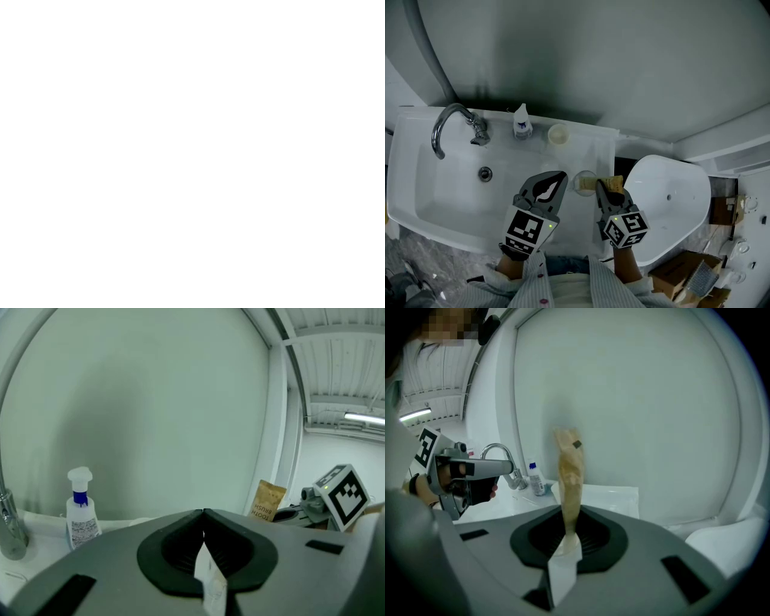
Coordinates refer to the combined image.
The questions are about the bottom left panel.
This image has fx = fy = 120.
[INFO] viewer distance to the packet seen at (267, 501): 173 mm.
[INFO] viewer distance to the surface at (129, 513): 382 mm.
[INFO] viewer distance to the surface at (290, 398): 1364 mm.
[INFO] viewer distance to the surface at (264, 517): 174 mm.
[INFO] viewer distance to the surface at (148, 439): 380 mm.
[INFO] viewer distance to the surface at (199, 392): 457 mm.
